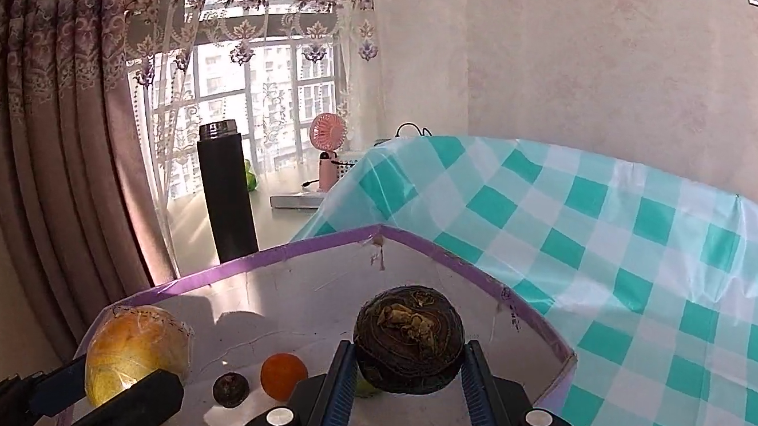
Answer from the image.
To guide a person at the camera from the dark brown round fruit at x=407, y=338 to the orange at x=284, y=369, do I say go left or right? left
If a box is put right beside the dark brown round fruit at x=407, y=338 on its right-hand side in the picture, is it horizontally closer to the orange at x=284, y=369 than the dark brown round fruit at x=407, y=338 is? no
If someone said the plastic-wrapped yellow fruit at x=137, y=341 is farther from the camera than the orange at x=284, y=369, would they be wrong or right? wrong
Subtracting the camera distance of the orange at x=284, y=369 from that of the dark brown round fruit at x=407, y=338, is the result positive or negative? negative
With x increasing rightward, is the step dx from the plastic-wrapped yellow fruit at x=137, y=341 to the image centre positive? yes
